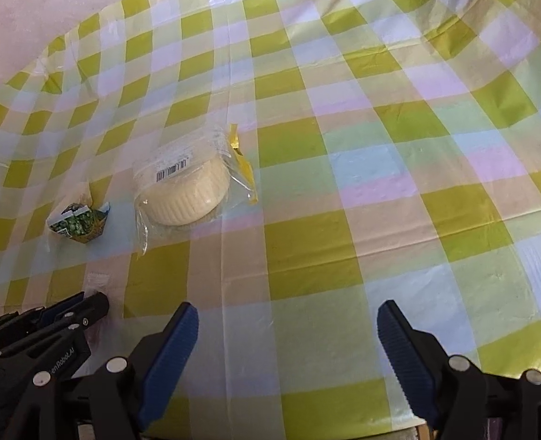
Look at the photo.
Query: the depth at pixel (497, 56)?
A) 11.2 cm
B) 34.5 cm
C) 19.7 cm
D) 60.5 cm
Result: C)
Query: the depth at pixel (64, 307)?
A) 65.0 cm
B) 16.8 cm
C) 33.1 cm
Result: B)
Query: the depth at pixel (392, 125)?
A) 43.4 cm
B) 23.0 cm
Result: B)
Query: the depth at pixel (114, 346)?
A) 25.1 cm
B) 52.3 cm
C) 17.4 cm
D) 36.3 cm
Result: C)
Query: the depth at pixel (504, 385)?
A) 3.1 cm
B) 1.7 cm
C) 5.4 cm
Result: C)
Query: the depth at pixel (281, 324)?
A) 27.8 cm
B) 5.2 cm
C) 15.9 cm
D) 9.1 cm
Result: C)
